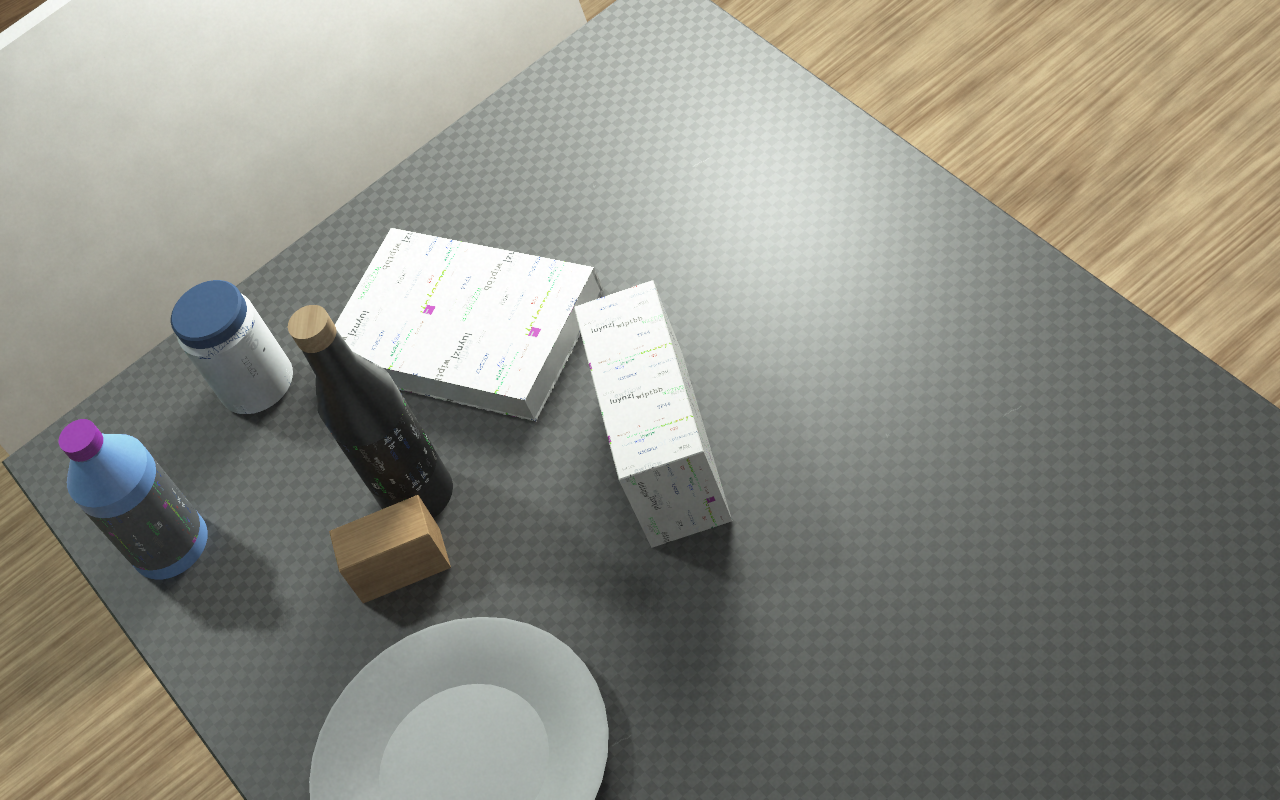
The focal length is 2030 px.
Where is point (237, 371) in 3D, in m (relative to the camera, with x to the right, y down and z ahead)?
(-0.328, -0.023, 1.655)

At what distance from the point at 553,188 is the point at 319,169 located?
1.431 feet

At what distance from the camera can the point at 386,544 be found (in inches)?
60.27

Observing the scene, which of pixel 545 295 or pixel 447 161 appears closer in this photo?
pixel 545 295

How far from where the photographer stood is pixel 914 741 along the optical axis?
4.559 ft

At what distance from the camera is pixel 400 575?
1.55 metres

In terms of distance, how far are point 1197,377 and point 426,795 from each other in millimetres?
640

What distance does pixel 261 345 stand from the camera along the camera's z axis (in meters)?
1.66

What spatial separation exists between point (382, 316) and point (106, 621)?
3.111 feet

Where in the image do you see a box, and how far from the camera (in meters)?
[651, 415], 1.480 meters

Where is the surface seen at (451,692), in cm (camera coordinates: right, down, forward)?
(-13.9, 21.6, 150.0)

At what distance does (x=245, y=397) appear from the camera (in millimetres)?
1682

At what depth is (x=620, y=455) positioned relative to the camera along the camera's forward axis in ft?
4.81

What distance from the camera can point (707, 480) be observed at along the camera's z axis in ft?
4.85

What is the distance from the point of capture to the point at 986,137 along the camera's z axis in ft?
8.36

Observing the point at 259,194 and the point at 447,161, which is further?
the point at 259,194

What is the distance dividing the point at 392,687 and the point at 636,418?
0.27 metres

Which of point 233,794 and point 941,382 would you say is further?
point 233,794
